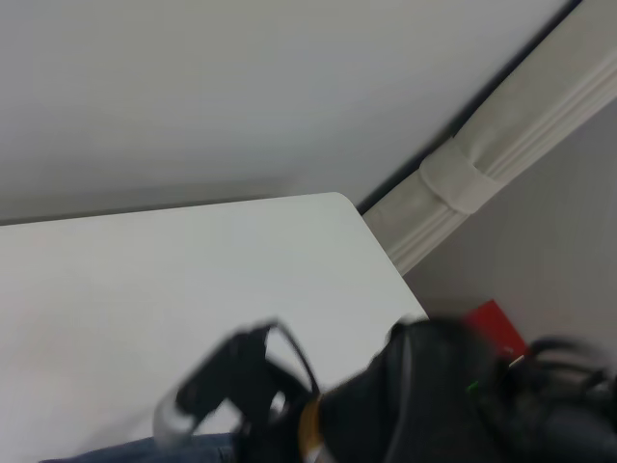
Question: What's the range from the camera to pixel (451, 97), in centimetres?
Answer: About 115.8 centimetres.

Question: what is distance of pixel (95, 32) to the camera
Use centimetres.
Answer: Looks like 54.0 centimetres.

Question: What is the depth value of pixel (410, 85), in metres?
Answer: Close to 1.002 metres.

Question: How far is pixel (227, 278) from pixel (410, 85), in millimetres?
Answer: About 506 millimetres apart.

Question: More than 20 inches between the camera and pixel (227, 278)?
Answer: Yes.

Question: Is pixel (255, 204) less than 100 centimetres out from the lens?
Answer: Yes.

